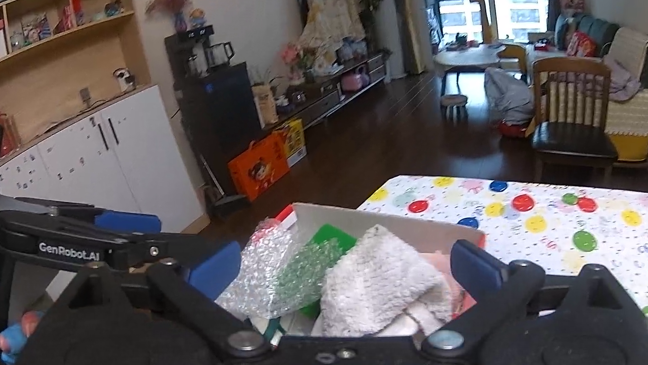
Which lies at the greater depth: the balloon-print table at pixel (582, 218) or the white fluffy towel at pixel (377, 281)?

The balloon-print table.

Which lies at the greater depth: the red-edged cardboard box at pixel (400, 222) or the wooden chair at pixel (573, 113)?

The wooden chair.

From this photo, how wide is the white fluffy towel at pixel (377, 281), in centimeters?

Around 10.6 cm.

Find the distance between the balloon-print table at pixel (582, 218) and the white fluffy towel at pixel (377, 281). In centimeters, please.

Around 40.7 cm.

